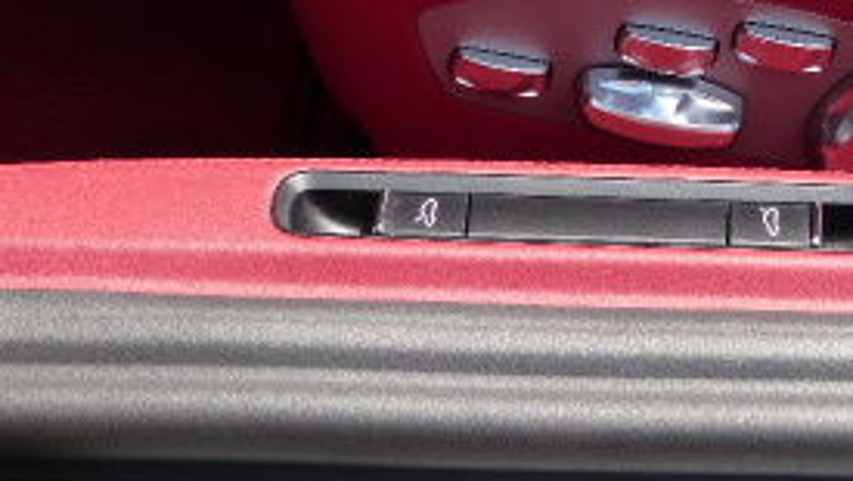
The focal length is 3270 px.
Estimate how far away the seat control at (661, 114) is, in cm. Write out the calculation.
Opposite edges: (580, 100), (742, 122)
Physical size ≈ 5.9 cm
Size in the image = √((742 - 580)² + (122 - 100)²) = 163 px
Distance = focal length × physical size / size in the image = 3270 × 5.9 / 163 = 118.4 cm
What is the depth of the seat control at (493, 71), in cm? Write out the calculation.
Opposite edges: (448, 65), (549, 80)
Physical size ≈ 3.7 cm
Size in the image = √((549 - 448)² + (80 - 65)²) = 102 px
Distance = focal length × physical size / size in the image = 3270 × 3.7 / 102 = 118.6 cm
